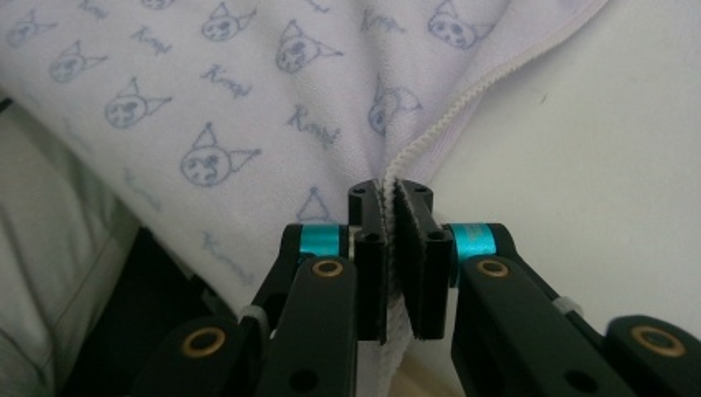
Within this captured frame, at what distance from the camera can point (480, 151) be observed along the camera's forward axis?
4.82 inches

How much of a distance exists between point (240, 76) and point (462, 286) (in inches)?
4.89

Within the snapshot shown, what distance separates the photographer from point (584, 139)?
121 mm

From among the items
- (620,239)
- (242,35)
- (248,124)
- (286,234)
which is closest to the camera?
(286,234)

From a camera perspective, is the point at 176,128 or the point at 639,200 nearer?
the point at 639,200

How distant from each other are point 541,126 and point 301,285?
106mm

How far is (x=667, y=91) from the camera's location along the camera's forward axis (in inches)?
4.96

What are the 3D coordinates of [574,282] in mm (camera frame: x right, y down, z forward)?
(63, 24, 100)

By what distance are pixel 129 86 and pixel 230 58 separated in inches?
1.75

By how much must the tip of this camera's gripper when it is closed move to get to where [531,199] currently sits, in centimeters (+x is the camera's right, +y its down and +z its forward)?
(4.9, -0.6, 0.1)

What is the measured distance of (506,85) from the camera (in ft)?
0.42

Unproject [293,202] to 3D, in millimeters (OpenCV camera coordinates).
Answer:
(-17, 1, 110)

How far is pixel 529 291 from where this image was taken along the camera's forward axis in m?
0.06

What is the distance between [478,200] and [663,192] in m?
0.06

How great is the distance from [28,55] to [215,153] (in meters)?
0.13

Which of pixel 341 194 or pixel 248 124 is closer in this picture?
pixel 341 194

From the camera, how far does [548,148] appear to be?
12.2cm

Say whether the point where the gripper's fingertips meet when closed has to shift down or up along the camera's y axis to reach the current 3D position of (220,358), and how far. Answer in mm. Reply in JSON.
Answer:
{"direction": "down", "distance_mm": 17}

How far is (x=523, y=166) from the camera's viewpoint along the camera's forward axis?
12.0 cm

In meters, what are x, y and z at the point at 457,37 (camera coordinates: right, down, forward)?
(0.042, -0.063, 0.139)

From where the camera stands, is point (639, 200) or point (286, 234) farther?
point (639, 200)

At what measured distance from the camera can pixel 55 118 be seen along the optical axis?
0.16 m

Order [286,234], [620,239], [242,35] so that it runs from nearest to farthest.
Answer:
[286,234] < [620,239] < [242,35]

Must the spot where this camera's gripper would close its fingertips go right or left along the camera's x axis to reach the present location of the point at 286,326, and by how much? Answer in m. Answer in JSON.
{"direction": "left", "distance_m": 0.019}

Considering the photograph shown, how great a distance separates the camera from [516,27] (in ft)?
0.44

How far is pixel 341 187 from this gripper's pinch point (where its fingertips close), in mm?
15

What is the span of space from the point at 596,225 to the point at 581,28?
88mm
